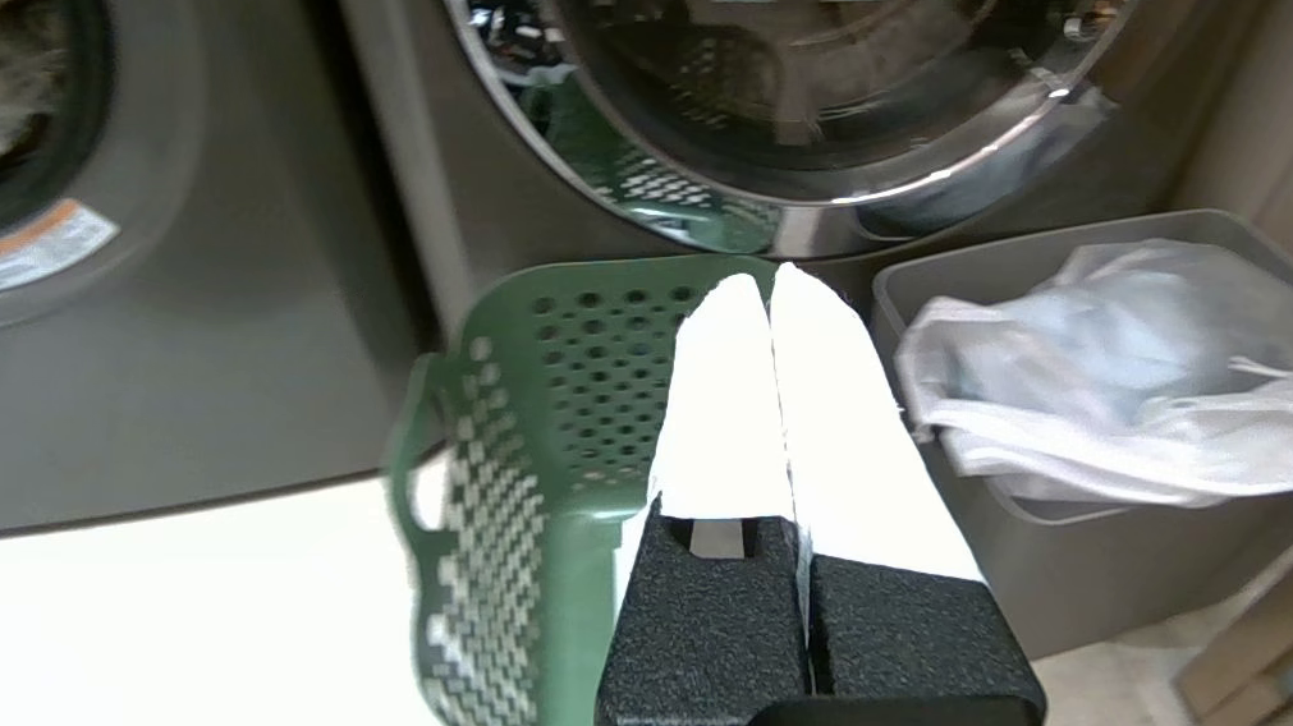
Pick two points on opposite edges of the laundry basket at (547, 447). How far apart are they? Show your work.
Physical size ≈ 35.8 cm
Opposite edges: (446, 723), (616, 261)
Size in pixels = √((616 − 446)² + (723 − 261)²) = 492 px
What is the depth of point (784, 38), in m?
0.571
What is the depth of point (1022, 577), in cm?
60.3
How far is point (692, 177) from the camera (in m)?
0.621
